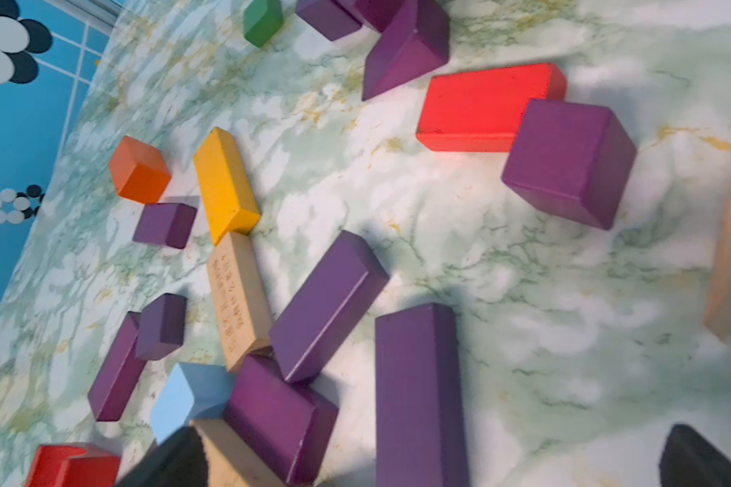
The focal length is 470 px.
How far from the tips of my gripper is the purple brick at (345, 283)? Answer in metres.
0.111 m
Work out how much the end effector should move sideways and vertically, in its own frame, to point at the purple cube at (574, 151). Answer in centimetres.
4.5 cm right and 3.3 cm up
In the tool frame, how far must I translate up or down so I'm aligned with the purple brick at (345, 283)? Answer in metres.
0.037 m down
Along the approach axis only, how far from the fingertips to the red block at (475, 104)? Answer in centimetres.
12.2 cm
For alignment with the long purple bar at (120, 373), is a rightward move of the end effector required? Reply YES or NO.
NO
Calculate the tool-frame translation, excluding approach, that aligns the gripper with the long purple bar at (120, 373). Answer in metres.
0.188 m left and 0.140 m down
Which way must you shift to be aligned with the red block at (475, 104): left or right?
right
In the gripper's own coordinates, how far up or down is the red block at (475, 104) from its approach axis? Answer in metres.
0.030 m up
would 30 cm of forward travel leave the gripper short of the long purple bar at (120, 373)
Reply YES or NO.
NO
